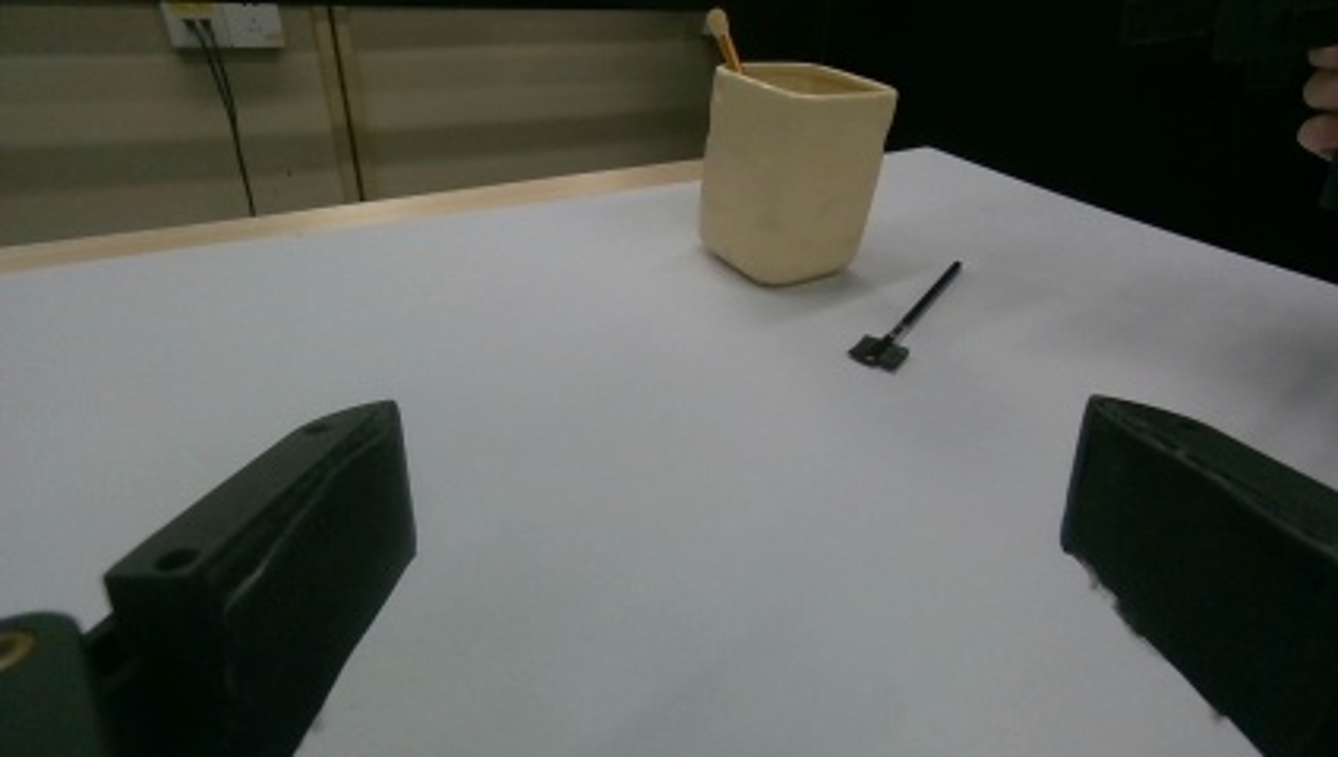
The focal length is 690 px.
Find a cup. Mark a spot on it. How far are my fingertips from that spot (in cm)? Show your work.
Where the fingertips would meet: pixel (732, 418), depth ≈ 11.2 cm
Cup: pixel (799, 115), depth ≈ 34.4 cm
Ahead = object depth − fingertip depth = 34.4 − 11.2 = 23.2 cm
Right of the fingertips ≈ 5.7 cm
Down from the fingertips ≈ -13.9 cm
Distance = √(ahead² + right² + down²) = √(23.2² + 5.7² + (-13.9)²) = 27.6 cm
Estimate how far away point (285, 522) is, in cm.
6.5
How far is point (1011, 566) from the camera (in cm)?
24.0
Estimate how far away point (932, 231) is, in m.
0.51
